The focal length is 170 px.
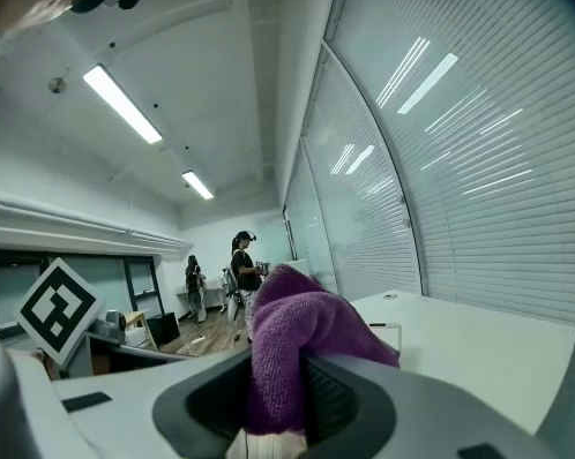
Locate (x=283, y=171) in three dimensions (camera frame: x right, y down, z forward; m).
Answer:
(-0.071, -1.137, 3.381)

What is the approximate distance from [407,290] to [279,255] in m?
4.05

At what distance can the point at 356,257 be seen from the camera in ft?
4.10

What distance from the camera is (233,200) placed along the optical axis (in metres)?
4.89

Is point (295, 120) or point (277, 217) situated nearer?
point (295, 120)

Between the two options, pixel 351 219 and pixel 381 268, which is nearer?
pixel 381 268

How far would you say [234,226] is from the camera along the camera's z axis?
4.74 m

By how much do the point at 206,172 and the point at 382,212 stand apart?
405.0 cm

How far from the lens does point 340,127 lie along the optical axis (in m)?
1.15

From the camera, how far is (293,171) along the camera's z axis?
272.2cm

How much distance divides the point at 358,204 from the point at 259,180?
13.877ft

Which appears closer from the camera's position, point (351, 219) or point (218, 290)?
point (351, 219)

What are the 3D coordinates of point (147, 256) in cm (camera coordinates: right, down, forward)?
(-333.1, 53.6, 338.4)

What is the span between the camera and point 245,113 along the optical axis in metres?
2.67

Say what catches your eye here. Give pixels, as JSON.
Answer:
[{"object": "cloth", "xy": [296, 321]}]

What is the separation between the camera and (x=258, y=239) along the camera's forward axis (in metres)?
4.72

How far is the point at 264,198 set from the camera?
195.70 inches

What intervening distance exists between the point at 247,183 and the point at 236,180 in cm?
41.5
